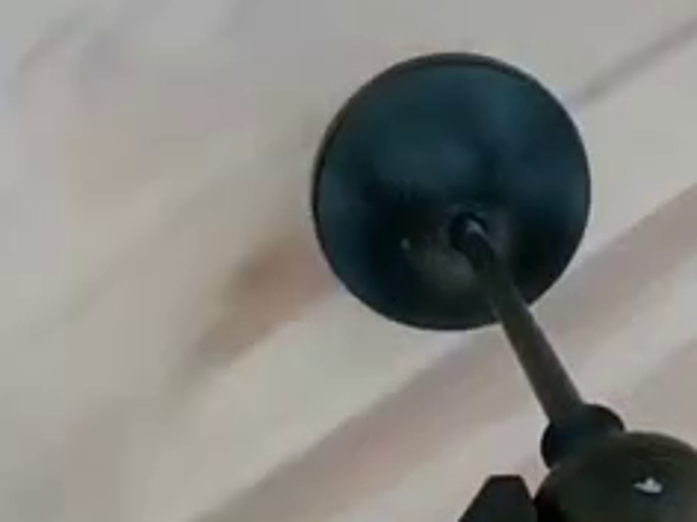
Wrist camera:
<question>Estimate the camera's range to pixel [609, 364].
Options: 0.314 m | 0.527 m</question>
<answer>0.314 m</answer>
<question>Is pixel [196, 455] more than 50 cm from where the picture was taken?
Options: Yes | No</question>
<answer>No</answer>
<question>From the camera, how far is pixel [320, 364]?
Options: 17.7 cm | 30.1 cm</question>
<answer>30.1 cm</answer>
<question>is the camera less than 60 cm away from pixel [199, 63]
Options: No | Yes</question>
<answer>Yes</answer>
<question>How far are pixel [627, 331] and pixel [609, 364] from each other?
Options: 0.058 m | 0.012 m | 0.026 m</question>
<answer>0.012 m</answer>
